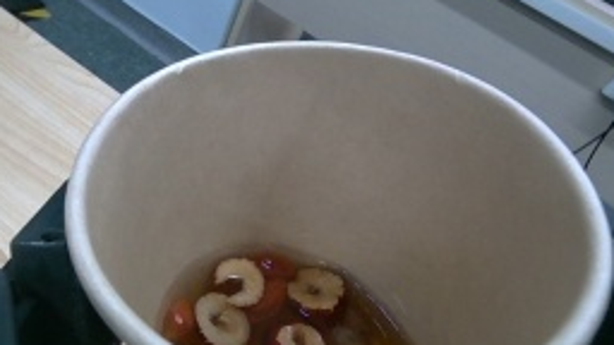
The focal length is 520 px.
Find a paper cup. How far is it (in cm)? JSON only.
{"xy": [358, 156], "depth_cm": 11.5}
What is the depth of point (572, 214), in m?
0.072
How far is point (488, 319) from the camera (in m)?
0.087
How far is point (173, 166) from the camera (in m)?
0.098
